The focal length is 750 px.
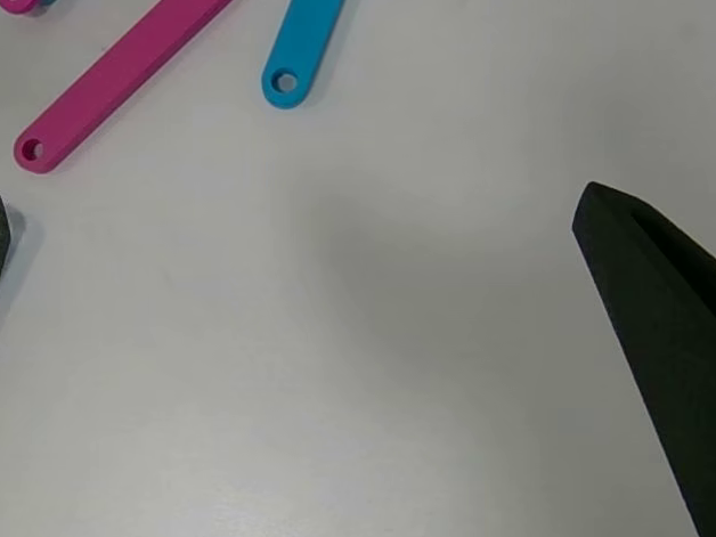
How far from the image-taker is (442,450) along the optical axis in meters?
0.26

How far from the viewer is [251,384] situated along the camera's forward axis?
26.7 cm

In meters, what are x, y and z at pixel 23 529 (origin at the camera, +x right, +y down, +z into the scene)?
(-0.125, 0.098, 0.264)

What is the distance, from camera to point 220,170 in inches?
10.94

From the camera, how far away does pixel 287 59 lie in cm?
27.3

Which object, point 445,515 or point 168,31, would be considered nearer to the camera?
point 445,515

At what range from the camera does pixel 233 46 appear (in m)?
0.28

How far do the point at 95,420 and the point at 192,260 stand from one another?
0.230 ft

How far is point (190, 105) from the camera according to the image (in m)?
0.28

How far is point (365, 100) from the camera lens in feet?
0.91

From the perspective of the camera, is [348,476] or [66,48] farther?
[66,48]

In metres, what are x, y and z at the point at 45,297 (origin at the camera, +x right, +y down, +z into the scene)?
(-0.122, 0.011, 0.275)

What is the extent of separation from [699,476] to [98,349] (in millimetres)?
221

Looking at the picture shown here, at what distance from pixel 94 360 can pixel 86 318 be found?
0.02 meters

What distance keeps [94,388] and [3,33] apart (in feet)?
0.51

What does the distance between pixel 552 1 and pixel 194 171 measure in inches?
5.68

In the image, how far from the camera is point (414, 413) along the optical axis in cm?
26.2

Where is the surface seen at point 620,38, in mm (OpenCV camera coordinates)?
(90, -81, 276)

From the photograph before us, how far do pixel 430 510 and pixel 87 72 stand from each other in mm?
206

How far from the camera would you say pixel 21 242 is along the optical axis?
0.28m
